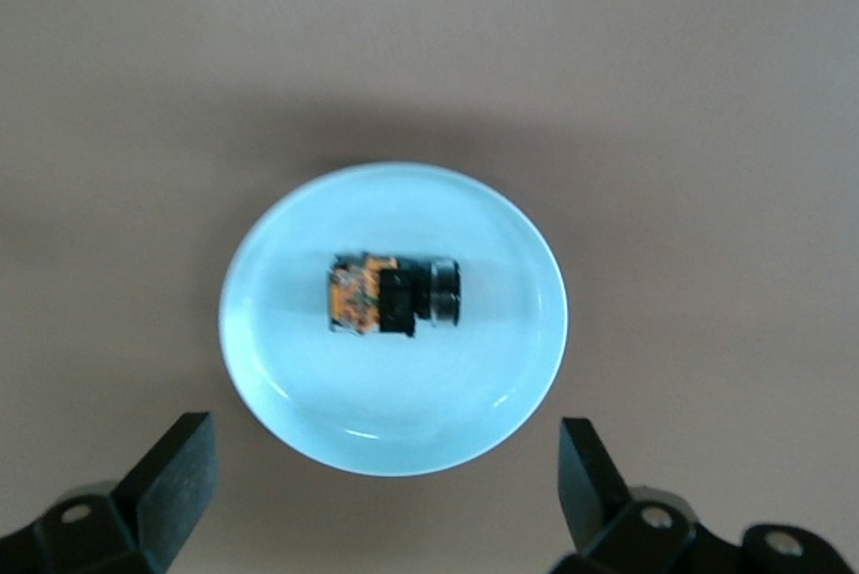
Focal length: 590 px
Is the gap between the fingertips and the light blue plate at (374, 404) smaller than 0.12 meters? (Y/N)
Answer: N
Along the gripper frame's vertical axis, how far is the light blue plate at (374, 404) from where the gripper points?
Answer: 0.070 meters down
